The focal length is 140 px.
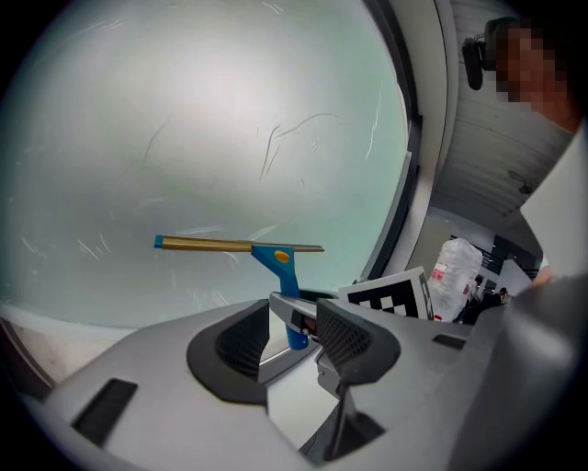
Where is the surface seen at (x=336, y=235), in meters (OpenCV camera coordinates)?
(0.145, 0.005, 0.436)

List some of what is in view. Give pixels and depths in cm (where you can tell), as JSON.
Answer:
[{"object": "plastic bag", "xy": [454, 274]}, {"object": "squeegee", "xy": [273, 258], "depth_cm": 21.1}]

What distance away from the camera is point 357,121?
12.04 inches

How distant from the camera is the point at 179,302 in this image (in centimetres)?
16.8

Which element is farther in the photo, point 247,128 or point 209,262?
point 209,262

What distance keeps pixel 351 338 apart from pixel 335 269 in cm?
52.1

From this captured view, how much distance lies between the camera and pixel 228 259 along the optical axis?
0.21m

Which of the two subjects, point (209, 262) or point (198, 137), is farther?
point (209, 262)

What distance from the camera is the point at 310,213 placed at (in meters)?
0.30

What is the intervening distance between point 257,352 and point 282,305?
8.2 centimetres

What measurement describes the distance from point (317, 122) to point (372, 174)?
1.260 feet

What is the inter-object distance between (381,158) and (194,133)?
689 millimetres

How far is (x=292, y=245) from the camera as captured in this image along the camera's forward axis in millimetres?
299

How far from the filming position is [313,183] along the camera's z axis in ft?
0.91

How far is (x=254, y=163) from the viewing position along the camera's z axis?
0.18 m

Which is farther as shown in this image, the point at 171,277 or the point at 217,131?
the point at 171,277

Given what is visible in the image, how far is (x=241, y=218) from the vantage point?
0.20 metres

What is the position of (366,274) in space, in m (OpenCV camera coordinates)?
(0.604, 0.333, 1.024)
